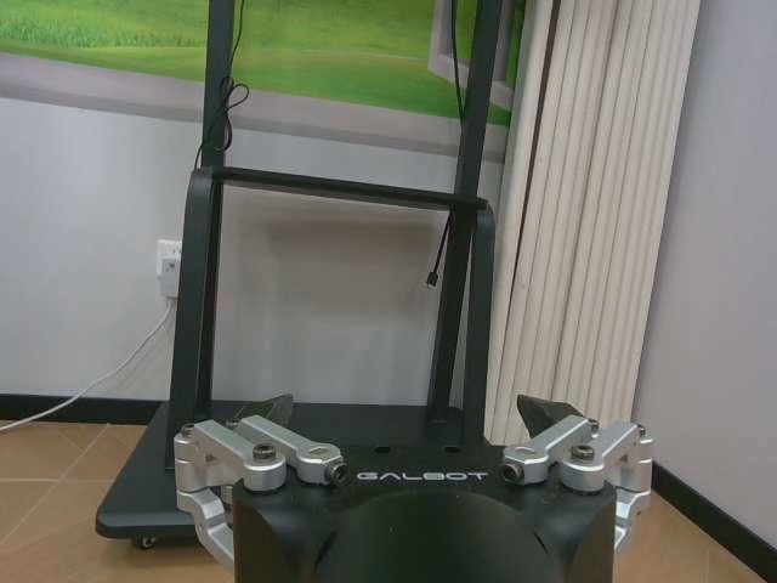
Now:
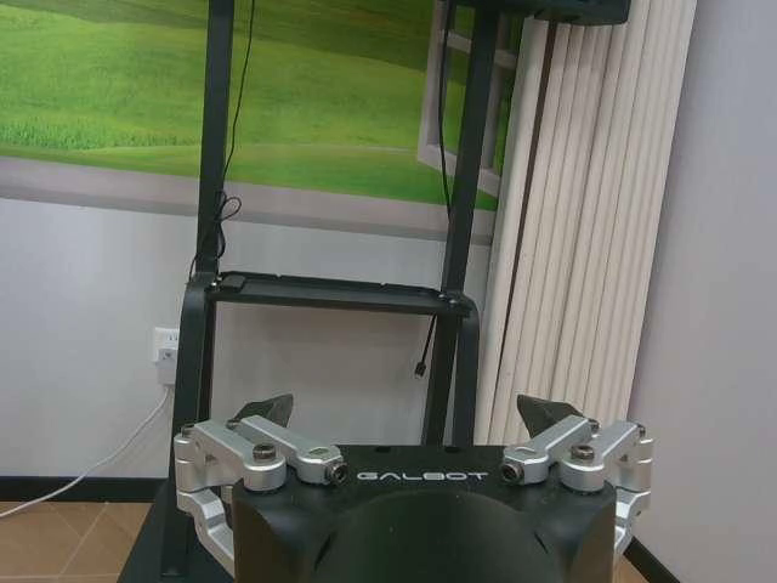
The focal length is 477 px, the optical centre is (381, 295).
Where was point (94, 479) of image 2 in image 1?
[90, 399]
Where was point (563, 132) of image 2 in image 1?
[580, 32]
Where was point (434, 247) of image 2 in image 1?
[445, 161]
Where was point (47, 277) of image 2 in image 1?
[47, 183]
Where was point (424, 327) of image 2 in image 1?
[435, 246]
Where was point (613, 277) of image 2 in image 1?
[631, 187]
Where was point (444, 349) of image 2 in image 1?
[457, 261]
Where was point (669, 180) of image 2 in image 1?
[688, 89]
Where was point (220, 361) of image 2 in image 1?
[225, 277]
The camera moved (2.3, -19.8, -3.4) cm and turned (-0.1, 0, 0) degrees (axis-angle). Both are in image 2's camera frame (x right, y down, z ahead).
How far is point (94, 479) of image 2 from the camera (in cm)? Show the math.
Same point in image 1: (90, 399)
Lens distortion: small
Corrected for the turn = (90, 399) rotated by (0.1, 0, 0) degrees = (90, 398)
Disparity in y = 398 - 479 = -81 px
Pixels from centre = 398 - 295 = 103 px
Depth = (focal length · move down - pixels from centre · move ahead) / disparity = (477 · (-19.8) - 103 · (-3.4)) / (-81) = (-9444.6 - (-350.2)) / (-81) = -9094.4 / (-81) = 112.3 cm
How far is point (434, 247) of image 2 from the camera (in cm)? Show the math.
Same point in image 1: (445, 161)
Lens distortion: small
Corrected for the turn = (445, 161) rotated by (0.1, 0, 0) degrees = (445, 160)
Disparity in y = 160 - 247 = -87 px
Pixels from centre = 160 - 295 = -135 px
Depth = (focal length · move down - pixels from centre · move ahead) / disparity = (477 · (-19.8) - (-135) · (-3.4)) / (-87) = (-9444.6 - 459) / (-87) = -9903.6 / (-87) = 113.8 cm
